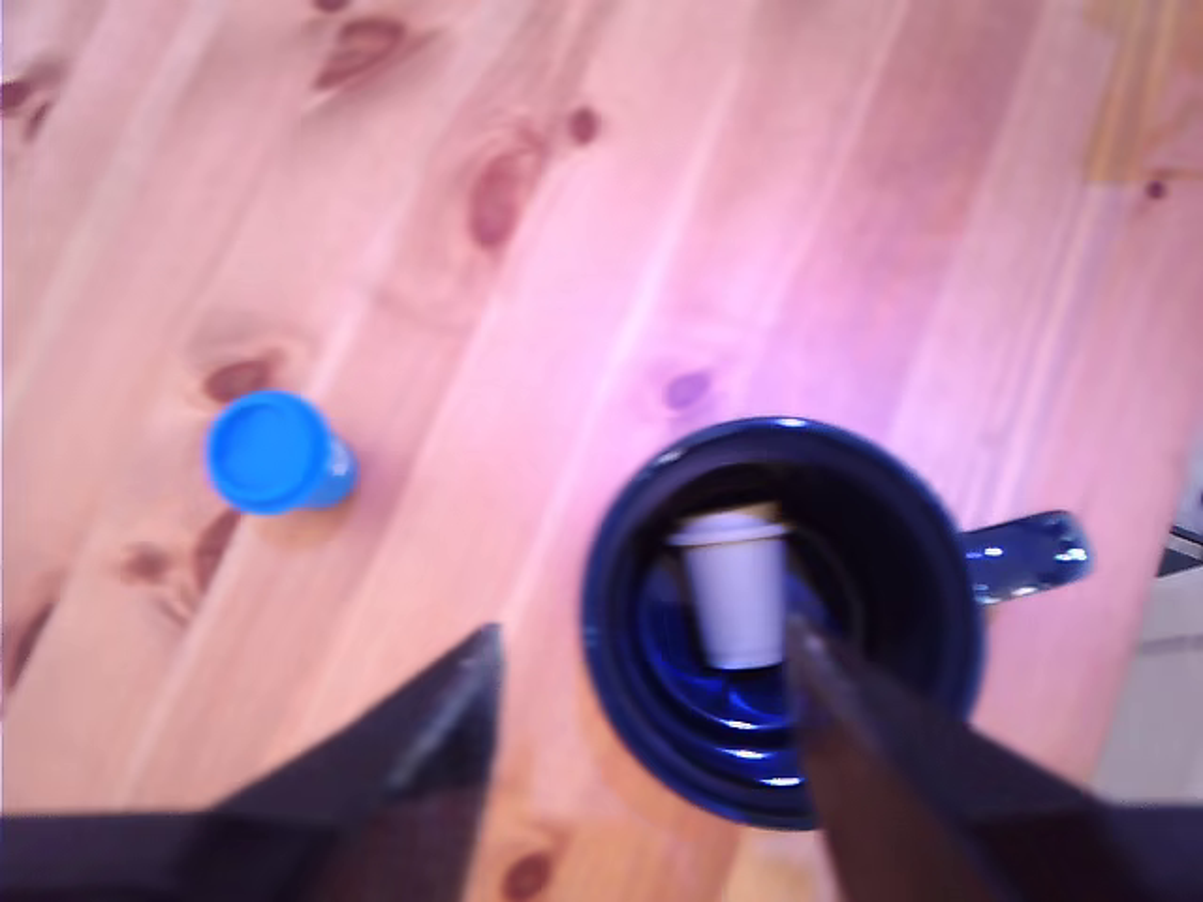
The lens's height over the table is 27.3 cm.
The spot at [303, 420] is 4.0 cm above the table.
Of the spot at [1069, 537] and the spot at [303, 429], the spot at [303, 429] is lower.
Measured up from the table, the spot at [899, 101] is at 0.0 cm.
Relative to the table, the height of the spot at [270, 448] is 4.1 cm.
